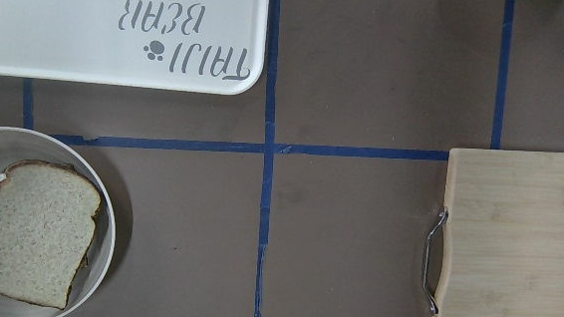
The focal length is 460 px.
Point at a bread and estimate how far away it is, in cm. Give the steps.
Position in the image: (29, 237)
Endpoints: (5, 294), (57, 164)
Span in pixels = sqrt((57 - 5)**2 + (294 - 164)**2) = 140 px
True span ~ 13.4 cm
Depth = focal length * true span / span in pixels = 460 * 13.4 / 140 = 44.0 cm
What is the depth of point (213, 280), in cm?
49.3
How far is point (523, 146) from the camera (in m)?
0.481
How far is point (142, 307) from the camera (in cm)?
49.5
